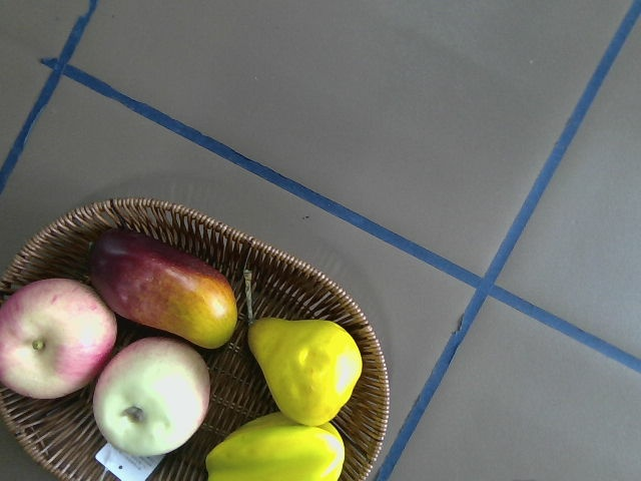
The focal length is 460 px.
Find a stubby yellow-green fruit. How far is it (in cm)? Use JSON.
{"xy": [272, 448], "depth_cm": 32.1}
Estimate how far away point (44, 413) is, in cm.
36.1
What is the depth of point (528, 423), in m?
0.385
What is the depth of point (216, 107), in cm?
38.4
